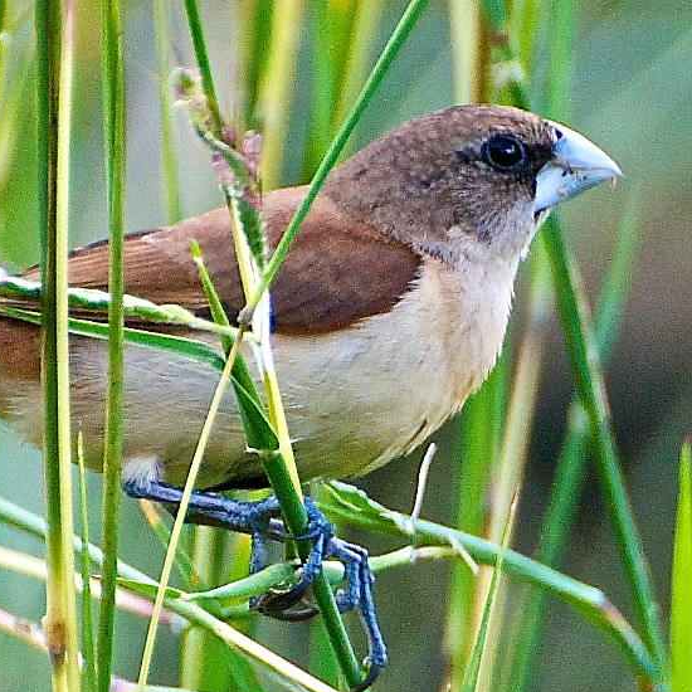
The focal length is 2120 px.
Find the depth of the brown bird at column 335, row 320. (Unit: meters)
0.269 meters
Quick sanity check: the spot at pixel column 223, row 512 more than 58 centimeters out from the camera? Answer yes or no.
no
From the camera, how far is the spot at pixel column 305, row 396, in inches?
10.3 inches
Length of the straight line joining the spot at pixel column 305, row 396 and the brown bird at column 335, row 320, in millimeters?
14 millimeters
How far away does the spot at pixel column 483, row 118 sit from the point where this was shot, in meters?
0.299 meters
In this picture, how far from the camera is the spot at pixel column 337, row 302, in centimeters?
27.1 centimeters
